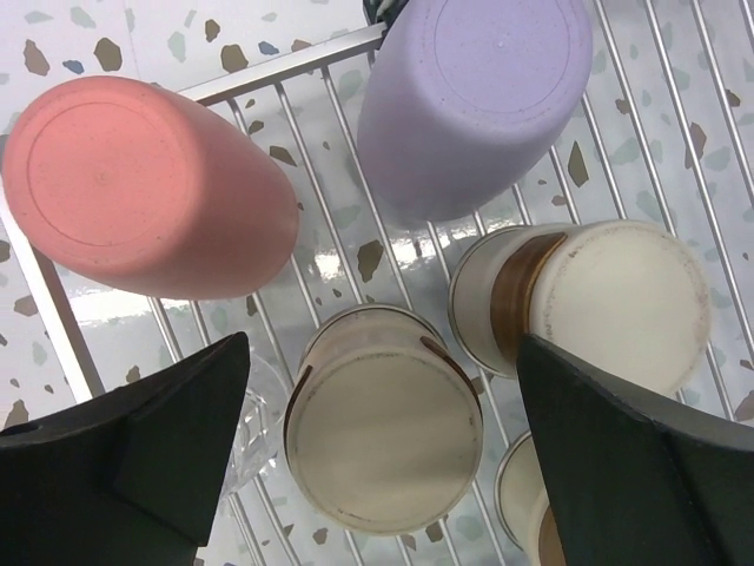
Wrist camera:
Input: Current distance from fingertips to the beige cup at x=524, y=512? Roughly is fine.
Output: Roughly 12cm.
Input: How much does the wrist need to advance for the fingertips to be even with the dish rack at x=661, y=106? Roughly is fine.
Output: Roughly 18cm.
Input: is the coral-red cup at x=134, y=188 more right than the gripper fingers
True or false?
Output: False.
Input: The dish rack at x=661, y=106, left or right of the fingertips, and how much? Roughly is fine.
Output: Right: 17cm.
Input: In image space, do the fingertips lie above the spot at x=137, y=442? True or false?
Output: True.
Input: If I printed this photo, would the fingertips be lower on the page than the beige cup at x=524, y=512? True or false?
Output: False.
